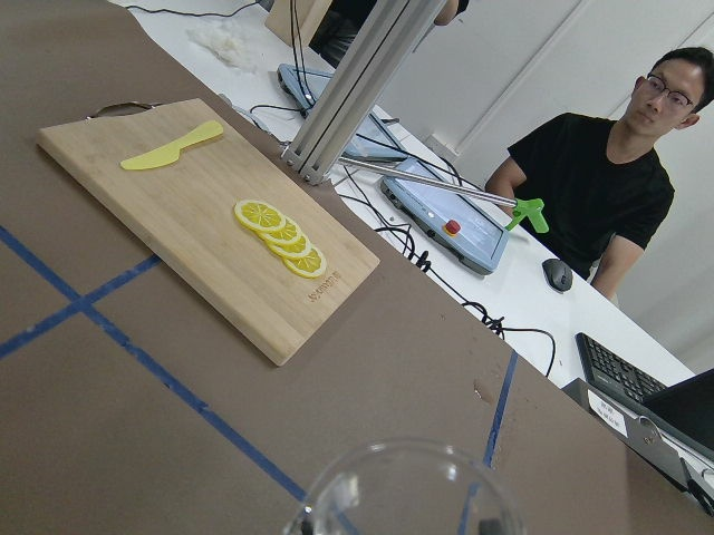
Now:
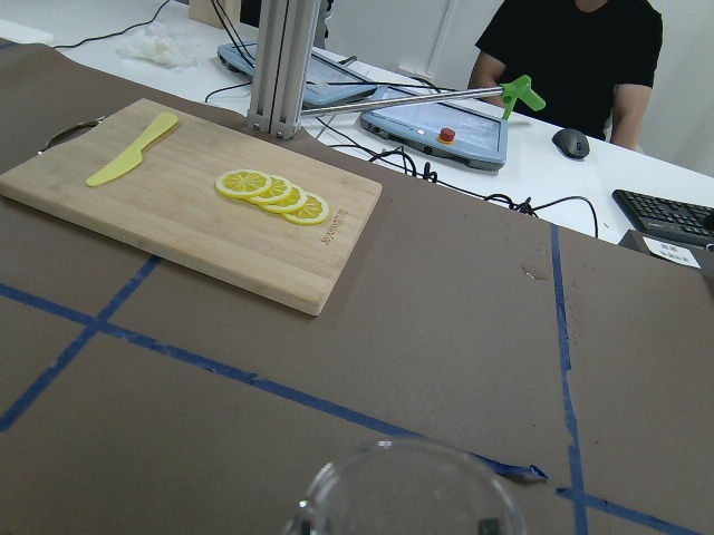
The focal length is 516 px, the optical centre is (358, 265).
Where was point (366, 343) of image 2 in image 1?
[313, 409]
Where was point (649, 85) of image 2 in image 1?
[643, 246]
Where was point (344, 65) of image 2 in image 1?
[385, 124]
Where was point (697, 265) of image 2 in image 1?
[625, 434]
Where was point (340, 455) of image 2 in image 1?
[254, 509]
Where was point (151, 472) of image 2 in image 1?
[81, 466]
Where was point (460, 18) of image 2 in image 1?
[503, 115]
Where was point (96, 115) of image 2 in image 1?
[151, 98]
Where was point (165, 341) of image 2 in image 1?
[137, 343]
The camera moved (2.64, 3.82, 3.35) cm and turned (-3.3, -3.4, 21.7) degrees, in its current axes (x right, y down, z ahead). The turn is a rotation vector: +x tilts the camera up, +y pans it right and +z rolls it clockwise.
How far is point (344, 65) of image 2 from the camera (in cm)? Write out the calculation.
In image 1: (385, 124)
Lens distortion: small
With the camera's turn undone = (385, 124) rotated by (3.3, 3.4, -21.7) degrees = (355, 86)
Parallax in y = 86 − 65 = 21 px
Pixels from centre = 86 − 265 = -179 px
Depth = (focal length × move down − pixels from centre × move ahead) / parallax = (516 × 3.82 − (-179) × 3.35) / 21 = (1971.12 − (-599.65)) / 21 = 2570.77 / 21 = 122.4 cm
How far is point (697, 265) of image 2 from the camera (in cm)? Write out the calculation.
In image 1: (625, 434)
Lens distortion: small
With the camera's turn undone = (625, 434) rotated by (3.3, 3.4, -21.7) degrees = (701, 289)
Parallax in y = 289 − 265 = 24 px
Pixels from centre = 289 − 265 = 24 px
Depth = (focal length × move down − pixels from centre × move ahead) / parallax = (516 × 3.82 − 24 × 3.35) / 24 = (1971.12 − 80.4) / 24 = 1890.72 / 24 = 78.8 cm
